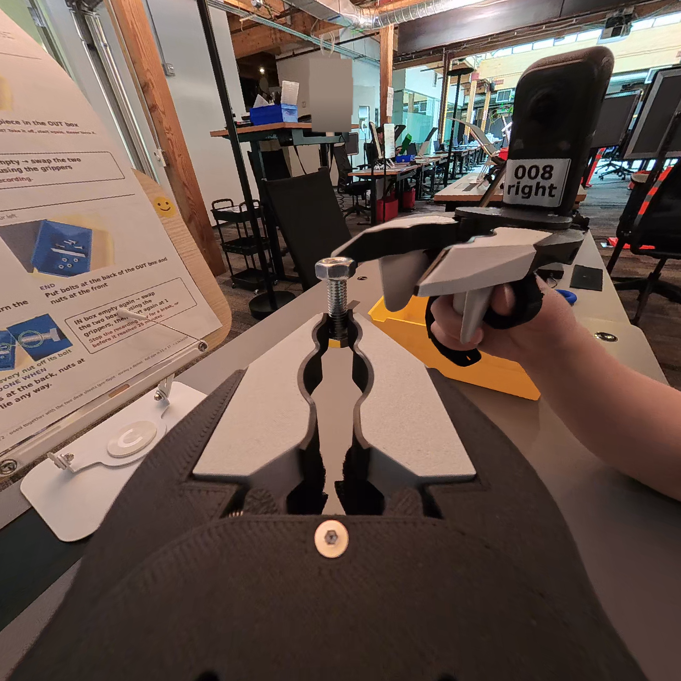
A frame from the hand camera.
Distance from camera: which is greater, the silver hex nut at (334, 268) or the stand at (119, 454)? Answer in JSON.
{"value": "stand"}
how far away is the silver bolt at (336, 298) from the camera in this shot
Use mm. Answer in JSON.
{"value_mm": 135}
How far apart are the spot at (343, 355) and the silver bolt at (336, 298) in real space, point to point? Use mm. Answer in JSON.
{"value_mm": 433}
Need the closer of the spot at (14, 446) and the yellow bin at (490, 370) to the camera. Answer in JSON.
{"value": "spot at (14, 446)"}
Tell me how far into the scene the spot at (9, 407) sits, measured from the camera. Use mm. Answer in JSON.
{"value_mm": 244}
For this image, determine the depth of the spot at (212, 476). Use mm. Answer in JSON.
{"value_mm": 64}
